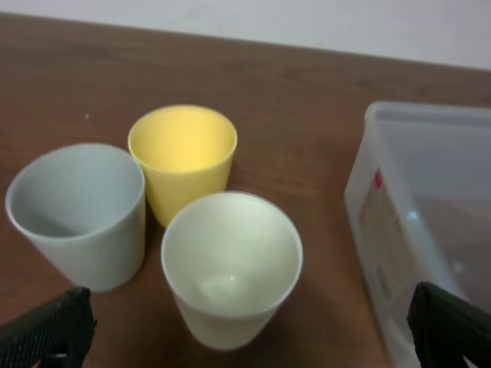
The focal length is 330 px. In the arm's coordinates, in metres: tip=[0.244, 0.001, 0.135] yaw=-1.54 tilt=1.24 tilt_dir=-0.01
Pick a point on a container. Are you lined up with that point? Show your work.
Container: pixel (457, 190)
Going straight down, the gripper lands: below the image
Error right in the image ≈ 0.229 m
Error up in the image ≈ 0.186 m
Image right, in the arm's axes = (cos(yaw), sin(yaw)) = (cos(-1.54), sin(-1.54)) = (0.031, -1.000)
Image up, in the arm's axes = (-sin(yaw), cos(yaw)) = (1.000, 0.031)
Move = error right × image right + error up × image up = 0.229 × (0.031, -1.000) + 0.186 × (1.000, 0.031) = (0.193, -0.223) m
New position = tip + move = (0.244, 0.001) + (0.193, -0.223) = (0.437, -0.222) m
Length of the move = √(0.193² + (-0.223)²) = 0.295 m
Lined up (within 0.02 m)? 0.295 ≥ 0.02, so no
